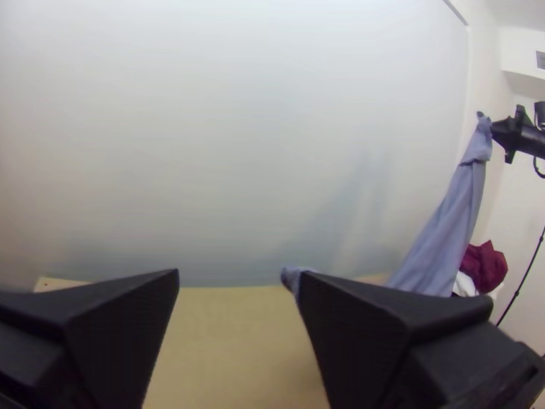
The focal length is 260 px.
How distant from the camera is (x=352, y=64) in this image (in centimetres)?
66.1

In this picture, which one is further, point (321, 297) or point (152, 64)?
point (152, 64)

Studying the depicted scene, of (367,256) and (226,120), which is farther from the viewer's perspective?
(367,256)

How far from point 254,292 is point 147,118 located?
0.48 meters

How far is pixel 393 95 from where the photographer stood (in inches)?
29.64

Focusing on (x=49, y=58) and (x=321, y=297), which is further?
(x=49, y=58)

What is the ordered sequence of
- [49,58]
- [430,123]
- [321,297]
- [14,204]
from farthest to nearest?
[430,123], [14,204], [49,58], [321,297]

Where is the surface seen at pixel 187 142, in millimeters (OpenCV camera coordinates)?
(-196, -147, 574)

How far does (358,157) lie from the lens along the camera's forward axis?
2.555 ft

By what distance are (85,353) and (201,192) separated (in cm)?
60.8

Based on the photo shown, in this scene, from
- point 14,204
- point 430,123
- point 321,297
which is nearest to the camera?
point 321,297

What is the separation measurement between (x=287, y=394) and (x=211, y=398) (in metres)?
0.12

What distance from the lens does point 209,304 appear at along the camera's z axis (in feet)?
1.71

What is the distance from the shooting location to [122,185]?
543 millimetres

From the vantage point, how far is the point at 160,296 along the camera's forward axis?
80mm

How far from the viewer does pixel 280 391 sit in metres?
0.35

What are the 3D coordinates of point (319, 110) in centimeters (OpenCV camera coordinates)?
(13.2, -25.3, 67.6)

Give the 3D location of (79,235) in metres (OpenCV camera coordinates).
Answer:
(-0.489, 0.080, 0.530)

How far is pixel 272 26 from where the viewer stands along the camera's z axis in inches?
21.52

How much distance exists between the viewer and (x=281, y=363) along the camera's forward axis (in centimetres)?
41.2

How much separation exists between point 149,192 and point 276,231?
0.37 meters

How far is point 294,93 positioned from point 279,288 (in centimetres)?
50.2

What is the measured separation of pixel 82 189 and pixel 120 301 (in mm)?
612
